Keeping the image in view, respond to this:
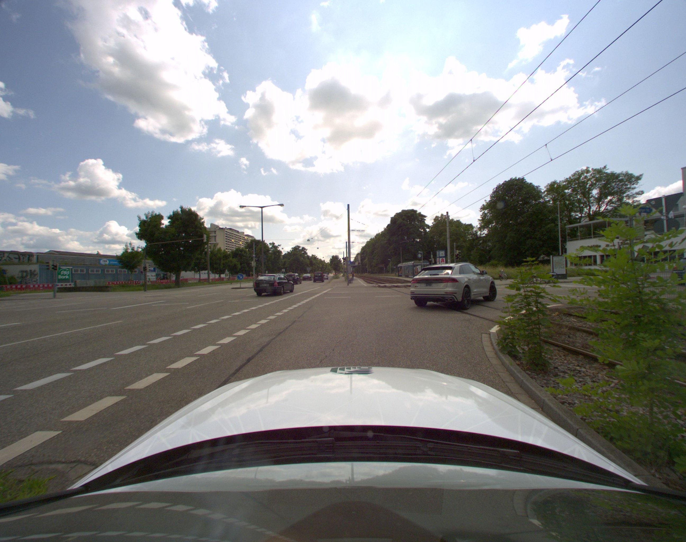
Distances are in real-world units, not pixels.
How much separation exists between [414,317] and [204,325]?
6.18 m

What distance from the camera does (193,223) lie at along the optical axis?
3831 cm

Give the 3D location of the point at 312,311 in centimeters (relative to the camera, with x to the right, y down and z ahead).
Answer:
(-131, 156, 960)

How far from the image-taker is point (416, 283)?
9365 millimetres

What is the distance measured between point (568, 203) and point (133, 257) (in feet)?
248

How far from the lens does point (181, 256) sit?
122ft

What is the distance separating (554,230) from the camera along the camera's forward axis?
42.0 m

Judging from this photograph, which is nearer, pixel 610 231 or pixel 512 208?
pixel 610 231

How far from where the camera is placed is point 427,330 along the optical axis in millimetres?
6091

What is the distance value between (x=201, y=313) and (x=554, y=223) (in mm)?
50693

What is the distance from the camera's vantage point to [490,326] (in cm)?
627

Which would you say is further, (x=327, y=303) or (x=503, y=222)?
(x=503, y=222)

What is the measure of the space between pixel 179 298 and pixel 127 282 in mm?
38395

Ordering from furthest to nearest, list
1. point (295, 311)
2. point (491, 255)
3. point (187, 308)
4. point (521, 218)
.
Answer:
point (491, 255)
point (521, 218)
point (187, 308)
point (295, 311)

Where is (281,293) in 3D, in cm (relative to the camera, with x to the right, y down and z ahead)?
(-428, 155, 1664)

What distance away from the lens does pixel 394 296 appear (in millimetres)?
14817

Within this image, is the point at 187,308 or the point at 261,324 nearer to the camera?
the point at 261,324

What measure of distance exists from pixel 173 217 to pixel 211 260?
1096 cm

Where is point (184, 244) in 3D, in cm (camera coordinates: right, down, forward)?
(-2374, -357, 3721)

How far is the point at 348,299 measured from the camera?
13581mm

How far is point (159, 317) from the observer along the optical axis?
29.4 feet

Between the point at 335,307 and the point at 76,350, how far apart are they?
745 cm

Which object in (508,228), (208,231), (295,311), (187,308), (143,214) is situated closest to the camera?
(295,311)
